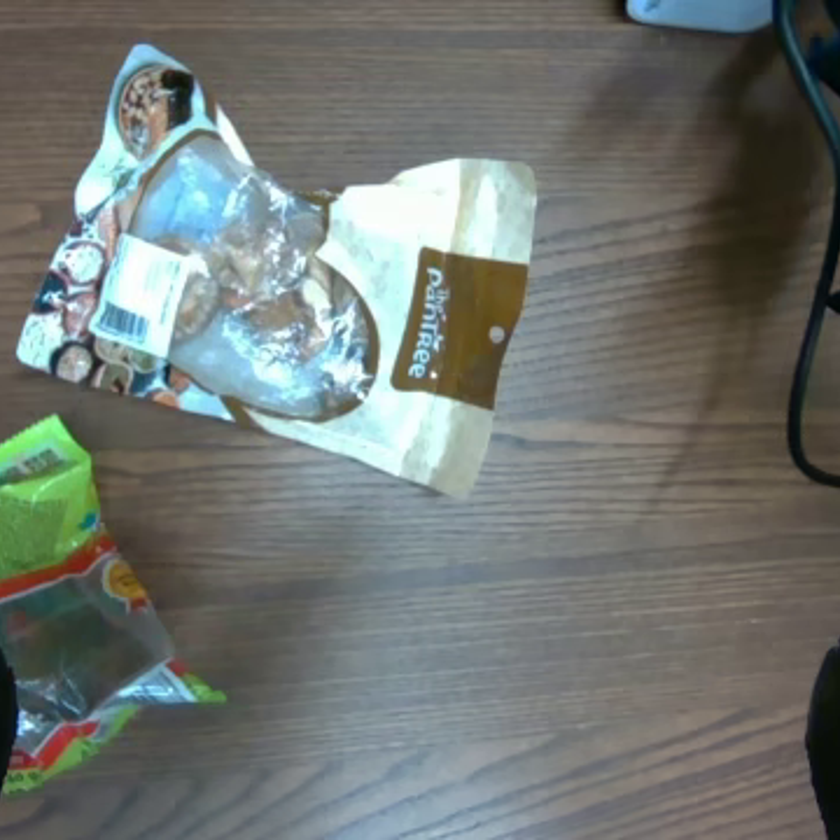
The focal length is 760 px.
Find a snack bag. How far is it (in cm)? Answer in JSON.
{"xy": [283, 311], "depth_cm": 35.5}
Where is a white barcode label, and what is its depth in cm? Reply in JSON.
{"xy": [131, 323], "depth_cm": 34.5}
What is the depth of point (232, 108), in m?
0.384
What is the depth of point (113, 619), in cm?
32.4
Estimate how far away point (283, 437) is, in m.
0.380
